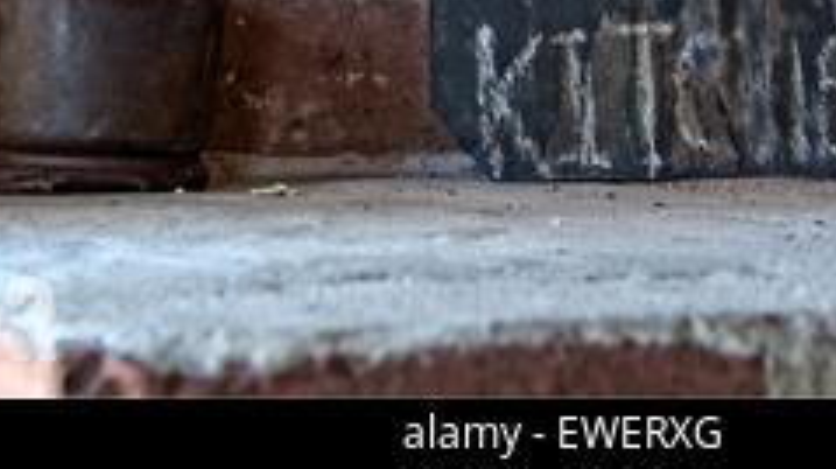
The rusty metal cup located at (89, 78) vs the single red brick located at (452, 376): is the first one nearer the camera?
nope

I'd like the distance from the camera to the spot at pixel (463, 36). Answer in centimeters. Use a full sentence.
From the viewpoint of this photo, the spot at pixel (463, 36) is 144.4 cm away.

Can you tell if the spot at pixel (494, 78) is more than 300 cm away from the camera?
nope

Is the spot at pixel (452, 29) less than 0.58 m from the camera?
nope

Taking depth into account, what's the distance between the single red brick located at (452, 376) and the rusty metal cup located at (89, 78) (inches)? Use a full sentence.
A string stretched from the single red brick located at (452, 376) to the rusty metal cup located at (89, 78) would measure 17.6 in.

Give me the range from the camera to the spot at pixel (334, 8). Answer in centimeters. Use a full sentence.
In this image, the depth of the spot at pixel (334, 8) is roughly 150.7 cm.

